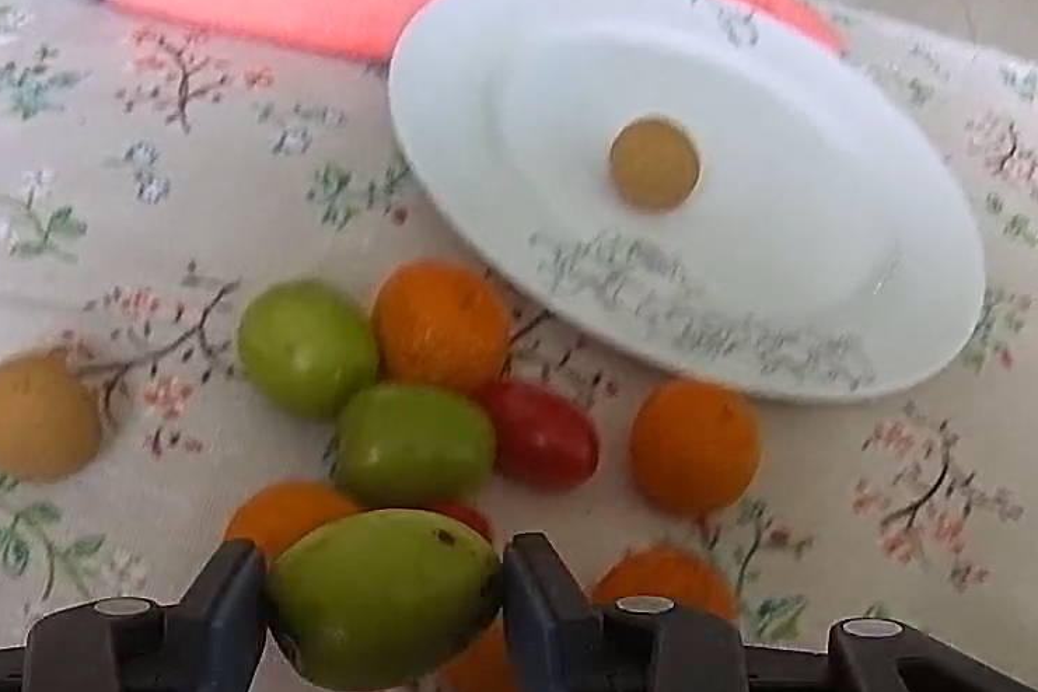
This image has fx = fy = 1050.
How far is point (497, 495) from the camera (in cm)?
23.8
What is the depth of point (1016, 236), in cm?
35.8
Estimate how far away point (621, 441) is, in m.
0.254
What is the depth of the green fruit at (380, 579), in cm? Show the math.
Real size ~ 2.3 cm
Endpoints: (362, 515), (410, 682)
Size in the image = sqrt((410 - 362)**2 + (682 - 515)**2) = 174 px
Distance from the camera = focal length * real size / size in the image = 1050 * 2.3 / 174 = 13.9 cm
